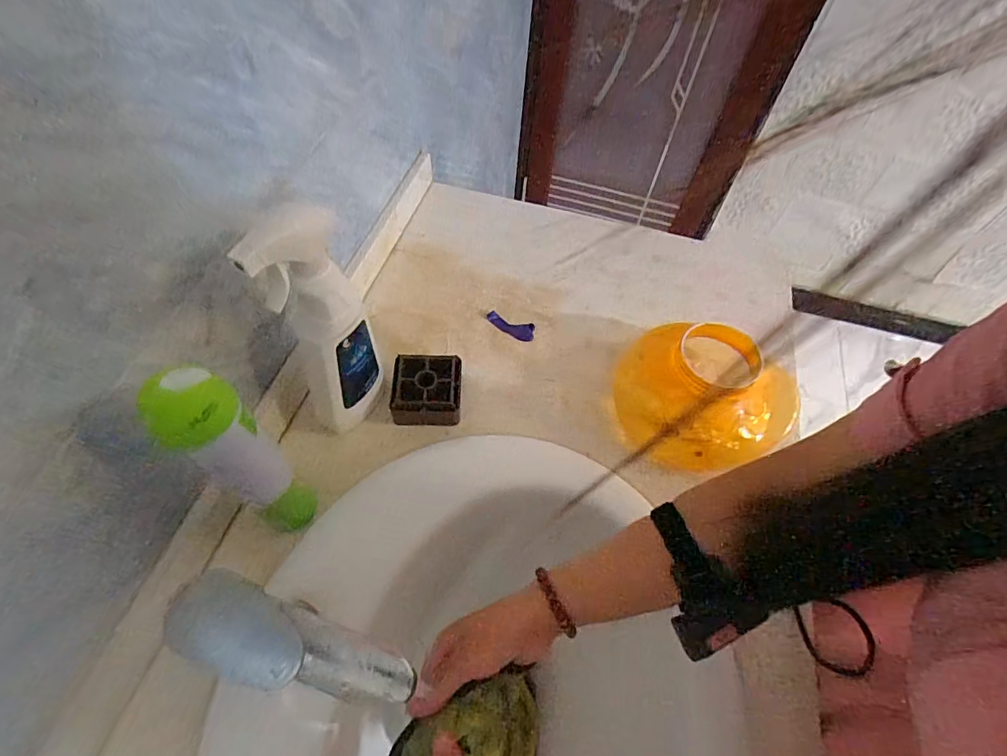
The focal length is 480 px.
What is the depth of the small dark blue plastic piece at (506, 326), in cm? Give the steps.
Endpoints: (485, 317), (534, 333)
Actual size ≈ 7.0 cm
Size in the image = √((534 - 485)² + (333 - 317)²) = 52 px
Depth = focal length · actual size / size in the image = 480 · 7.0 / 52 = 64.6 cm
